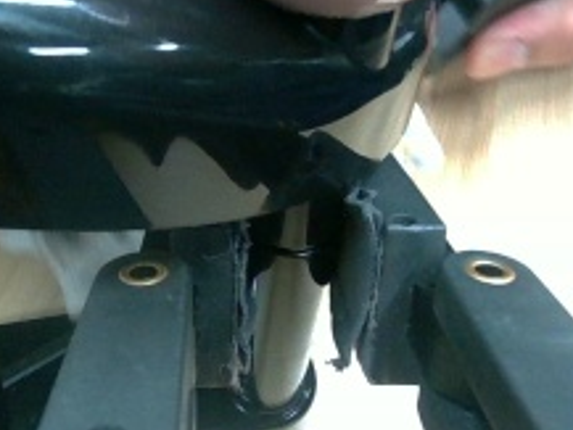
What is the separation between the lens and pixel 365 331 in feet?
0.286

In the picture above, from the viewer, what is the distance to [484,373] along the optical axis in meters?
0.065

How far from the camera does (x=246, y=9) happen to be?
0.065 m

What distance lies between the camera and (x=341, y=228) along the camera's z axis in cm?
9.1

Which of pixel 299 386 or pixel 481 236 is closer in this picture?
pixel 299 386

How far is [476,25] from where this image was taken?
0.537 feet

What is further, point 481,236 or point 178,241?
point 481,236

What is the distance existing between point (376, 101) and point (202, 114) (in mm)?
24

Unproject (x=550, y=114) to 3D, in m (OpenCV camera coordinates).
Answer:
(0.101, -0.039, 0.227)

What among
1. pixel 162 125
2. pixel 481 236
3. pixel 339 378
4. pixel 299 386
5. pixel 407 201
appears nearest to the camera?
pixel 162 125

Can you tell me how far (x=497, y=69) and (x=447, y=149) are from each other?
42 mm

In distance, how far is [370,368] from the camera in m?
0.088

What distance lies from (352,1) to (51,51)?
3.3 centimetres

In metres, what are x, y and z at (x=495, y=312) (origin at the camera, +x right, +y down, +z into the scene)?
(0.025, 0.012, 0.070)

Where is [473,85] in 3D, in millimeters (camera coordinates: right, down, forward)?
(75, -52, 234)

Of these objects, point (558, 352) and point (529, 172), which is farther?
point (529, 172)

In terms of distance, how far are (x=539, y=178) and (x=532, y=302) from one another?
0.146m

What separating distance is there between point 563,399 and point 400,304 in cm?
2.9

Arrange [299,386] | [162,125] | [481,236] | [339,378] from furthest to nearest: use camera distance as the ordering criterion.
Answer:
[481,236], [339,378], [299,386], [162,125]

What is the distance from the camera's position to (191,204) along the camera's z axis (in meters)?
0.071

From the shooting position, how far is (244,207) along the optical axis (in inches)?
2.91

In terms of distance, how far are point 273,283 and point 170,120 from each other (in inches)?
1.56

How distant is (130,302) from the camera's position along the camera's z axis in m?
0.070
